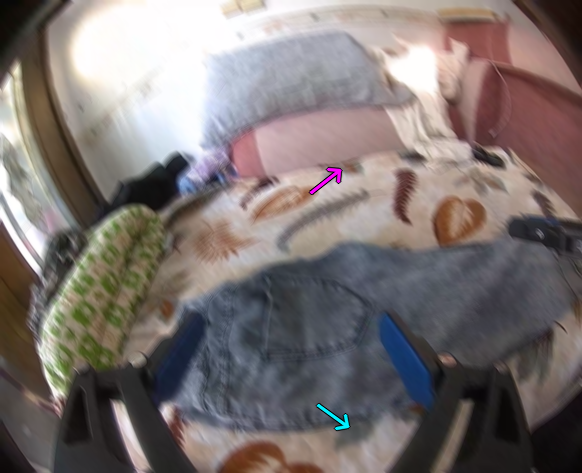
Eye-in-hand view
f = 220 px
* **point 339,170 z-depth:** 56.7cm
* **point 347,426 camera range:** 16.3cm
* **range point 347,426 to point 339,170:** 56.8cm
